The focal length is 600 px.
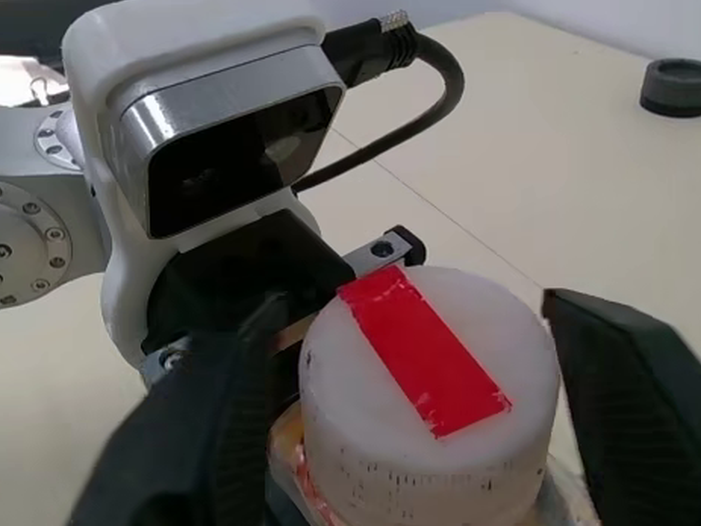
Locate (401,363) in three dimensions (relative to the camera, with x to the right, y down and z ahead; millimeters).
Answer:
(8, 15, 92)

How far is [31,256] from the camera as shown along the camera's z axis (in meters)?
0.190

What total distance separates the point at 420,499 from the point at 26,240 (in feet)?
0.507

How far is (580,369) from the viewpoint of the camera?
9.3 cm

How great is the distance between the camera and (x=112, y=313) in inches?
6.21

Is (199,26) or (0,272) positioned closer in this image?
(199,26)

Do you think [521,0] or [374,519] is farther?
[521,0]

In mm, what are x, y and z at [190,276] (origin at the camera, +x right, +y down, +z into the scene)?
(-39, 3, 146)

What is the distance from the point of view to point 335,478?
90 mm

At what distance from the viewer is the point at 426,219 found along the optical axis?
0.443 meters

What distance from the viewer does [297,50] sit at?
10.9cm

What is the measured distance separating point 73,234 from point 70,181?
2.0 cm

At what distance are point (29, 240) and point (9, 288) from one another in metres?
0.023

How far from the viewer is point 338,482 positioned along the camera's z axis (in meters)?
0.090

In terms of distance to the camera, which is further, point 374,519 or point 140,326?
point 140,326

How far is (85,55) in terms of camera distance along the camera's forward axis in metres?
0.099

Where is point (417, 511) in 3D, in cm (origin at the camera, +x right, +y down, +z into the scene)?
(1.0, 3.5, 8.4)

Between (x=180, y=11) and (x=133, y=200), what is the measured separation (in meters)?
0.036

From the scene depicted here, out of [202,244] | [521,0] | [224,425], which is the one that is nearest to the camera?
[224,425]

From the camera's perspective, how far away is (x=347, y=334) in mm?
97

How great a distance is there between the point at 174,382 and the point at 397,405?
1.24 inches

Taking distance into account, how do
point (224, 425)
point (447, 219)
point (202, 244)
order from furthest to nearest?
point (447, 219)
point (202, 244)
point (224, 425)
